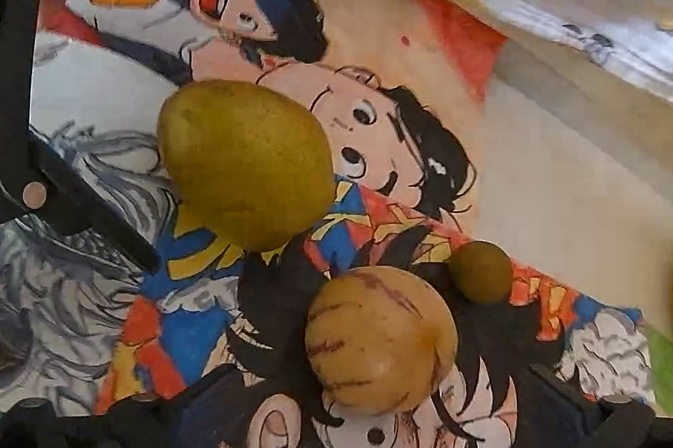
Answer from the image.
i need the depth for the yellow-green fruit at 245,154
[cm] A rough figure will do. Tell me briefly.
Approximately 15 cm.
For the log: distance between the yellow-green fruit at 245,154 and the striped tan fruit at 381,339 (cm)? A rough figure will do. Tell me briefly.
About 7 cm.
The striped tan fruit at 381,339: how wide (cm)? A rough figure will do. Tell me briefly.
About 5 cm.
